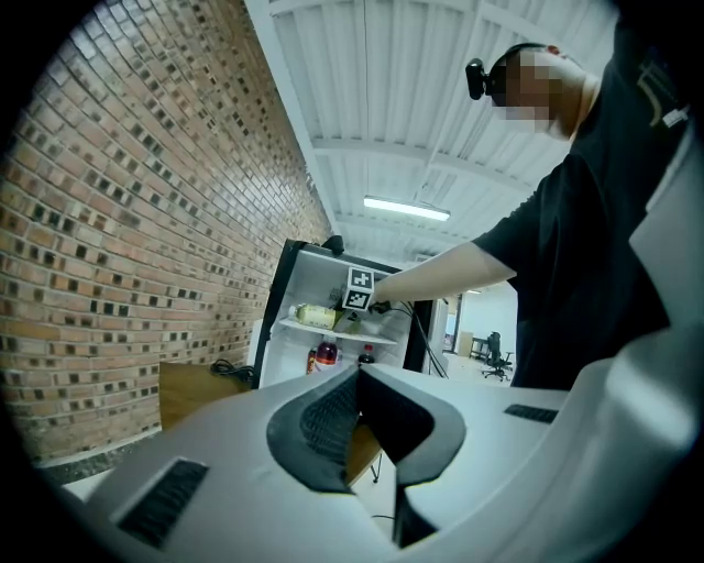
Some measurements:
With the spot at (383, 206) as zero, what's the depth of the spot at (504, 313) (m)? 1.93 m.
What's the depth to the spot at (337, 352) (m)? 0.51 m.
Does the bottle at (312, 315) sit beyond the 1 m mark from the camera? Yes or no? No.
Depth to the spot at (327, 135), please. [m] 1.66 m.
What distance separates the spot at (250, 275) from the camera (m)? 1.23 m.
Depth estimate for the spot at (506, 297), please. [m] 4.16 m.
